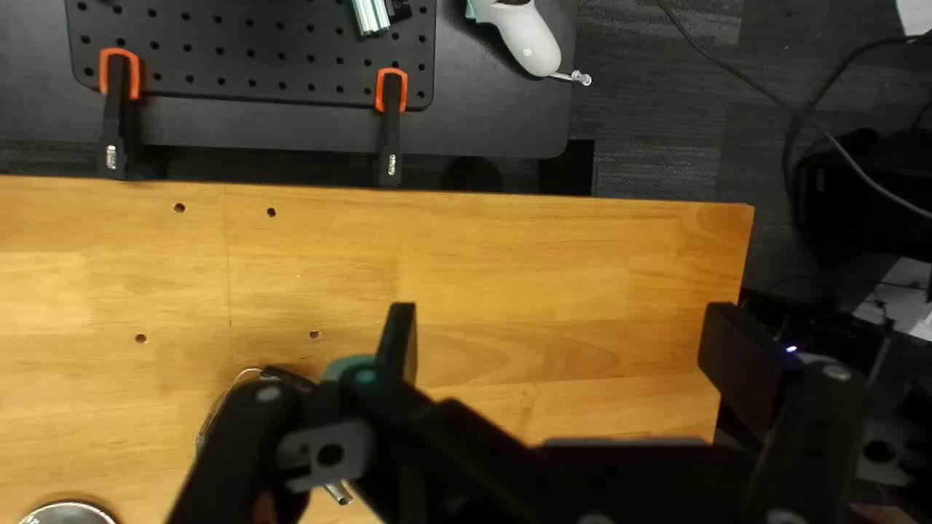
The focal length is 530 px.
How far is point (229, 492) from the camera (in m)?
0.081
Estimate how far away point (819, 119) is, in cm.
145.3
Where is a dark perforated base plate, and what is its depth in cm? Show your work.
Position in the image: (244, 49)
Opposite edges: (71, 54), (434, 54)
Apparent size = 434 - 71 = 363 px
True size ≈ 30.2 cm
Depth = focal length × true size / apparent size = 530 × 30.2 / 363 = 44.1 cm
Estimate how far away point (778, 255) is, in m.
1.516
